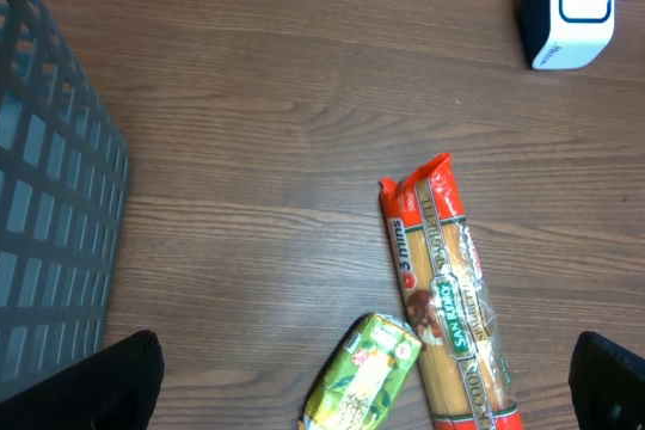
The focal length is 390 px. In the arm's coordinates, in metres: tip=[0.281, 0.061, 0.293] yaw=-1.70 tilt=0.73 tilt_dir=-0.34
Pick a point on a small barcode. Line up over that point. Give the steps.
Small barcode: pixel (351, 344)
Going straight down, the gripper lands at: (301, 324)
Offset right in the picture: about 0.046 m
Offset up in the picture: about -0.017 m
Picture right, in the arm's axes = (cos(yaw), sin(yaw)) = (cos(-1.70), sin(-1.70)) = (-0.129, -0.992)
Picture up, in the arm's axes = (-sin(yaw), cos(yaw)) = (0.992, -0.129)
Move = offset right * picture right + offset up * picture up = 0.046 * (-0.129, -0.992) + (-0.017) * (0.992, -0.129) = (-0.023, -0.043) m
Target = tip + move = (0.281, 0.061) + (-0.023, -0.043) = (0.258, 0.018) m
Length of the move = sqrt((-0.023)^2 + (-0.043)^2) = 0.049 m
Lined up before the move (within 0.02 m)? 0.049 >= 0.02, so no
